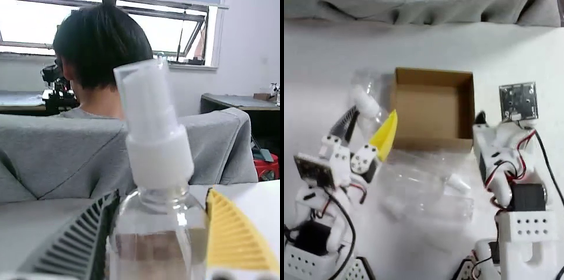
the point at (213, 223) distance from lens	0.10 metres
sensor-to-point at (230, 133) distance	0.47 metres
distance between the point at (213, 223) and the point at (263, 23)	2.68 metres
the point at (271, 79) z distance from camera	2.46 metres
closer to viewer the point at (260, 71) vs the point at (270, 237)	the point at (270, 237)
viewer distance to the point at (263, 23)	2.31 metres
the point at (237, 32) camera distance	2.30 metres
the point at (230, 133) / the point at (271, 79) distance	2.33 metres
